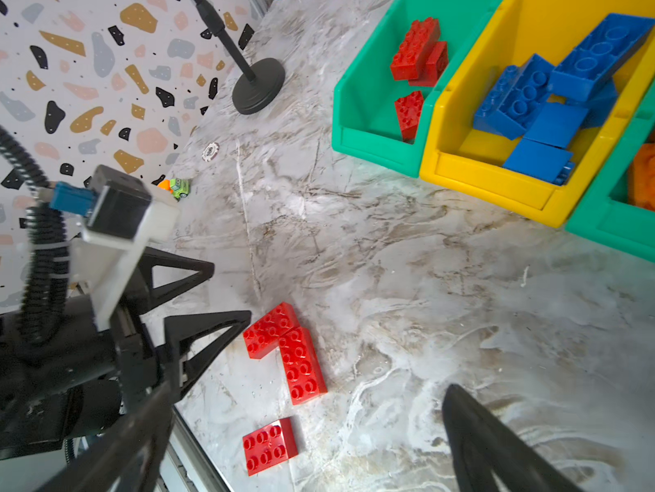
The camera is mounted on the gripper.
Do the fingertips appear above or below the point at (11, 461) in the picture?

Above.

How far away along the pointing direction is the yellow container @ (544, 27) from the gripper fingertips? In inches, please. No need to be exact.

10 in.

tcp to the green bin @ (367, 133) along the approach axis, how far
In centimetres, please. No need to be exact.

27 cm.

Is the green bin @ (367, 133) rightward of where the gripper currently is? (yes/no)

Yes.

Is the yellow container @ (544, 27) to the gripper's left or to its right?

Right.

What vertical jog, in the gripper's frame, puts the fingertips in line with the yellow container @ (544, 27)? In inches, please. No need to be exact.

Up: 6 in.

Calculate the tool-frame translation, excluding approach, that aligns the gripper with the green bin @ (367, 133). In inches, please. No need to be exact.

Right: 3 in, up: 2 in.

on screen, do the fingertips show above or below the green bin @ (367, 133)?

Below.

